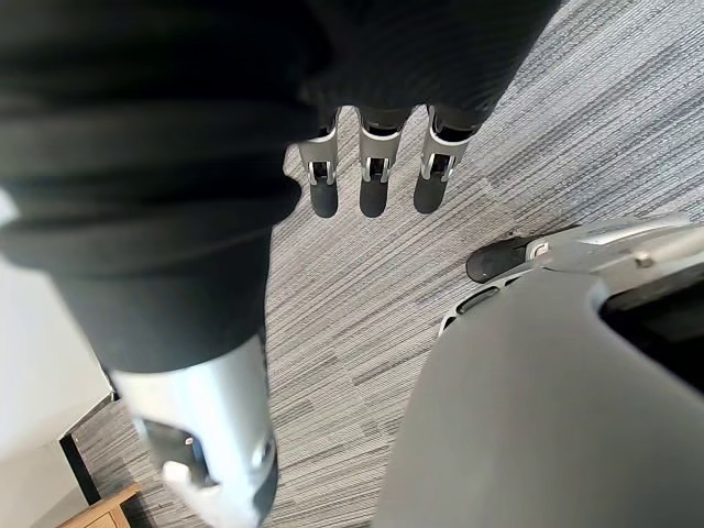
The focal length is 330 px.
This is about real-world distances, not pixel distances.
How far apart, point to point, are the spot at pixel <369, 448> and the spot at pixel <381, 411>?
0.117 meters.
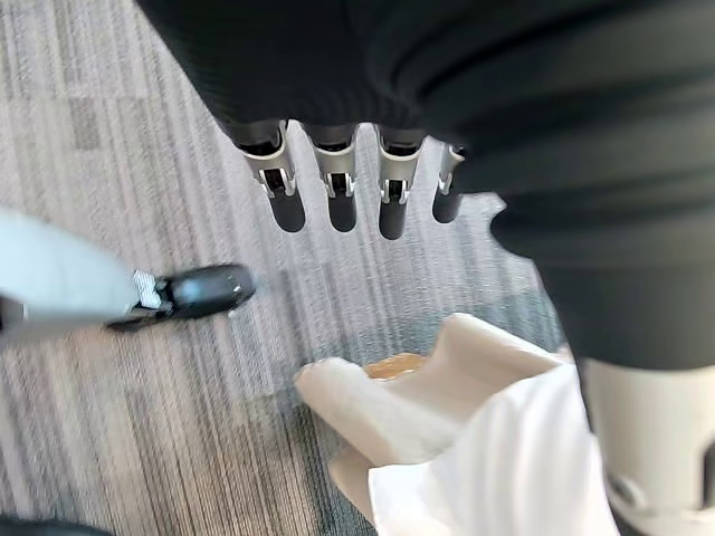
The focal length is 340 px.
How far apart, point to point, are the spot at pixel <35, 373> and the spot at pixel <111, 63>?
0.529 meters.
